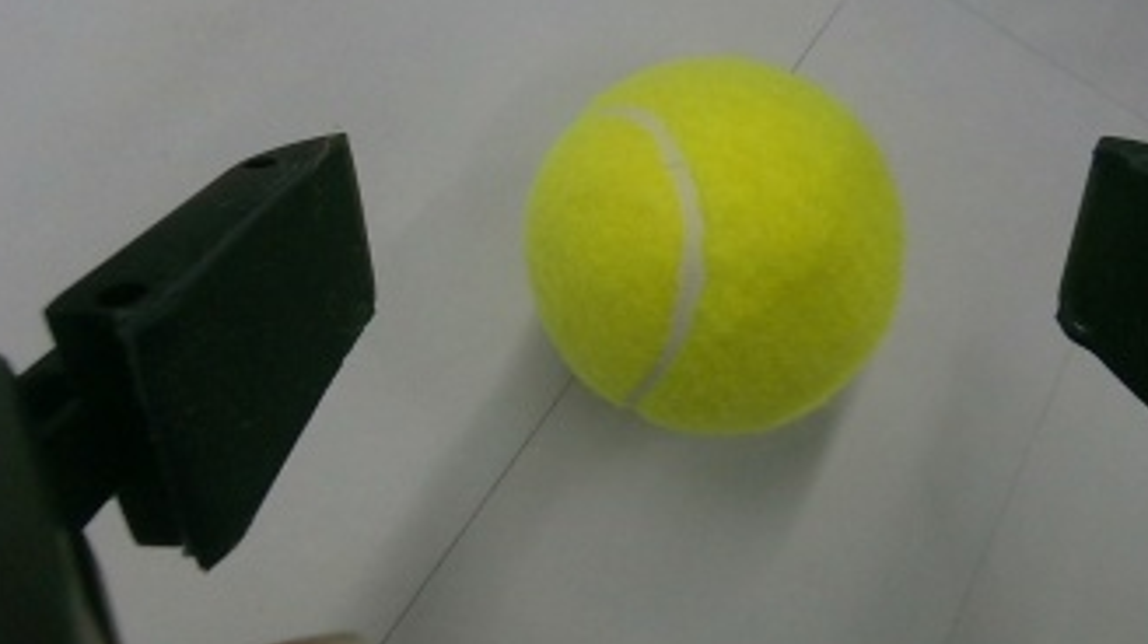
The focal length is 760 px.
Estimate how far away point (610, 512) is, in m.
0.150
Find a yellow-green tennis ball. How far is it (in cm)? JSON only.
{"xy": [712, 229], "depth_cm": 10.7}
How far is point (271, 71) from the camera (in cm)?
17.4
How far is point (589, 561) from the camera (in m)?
0.146
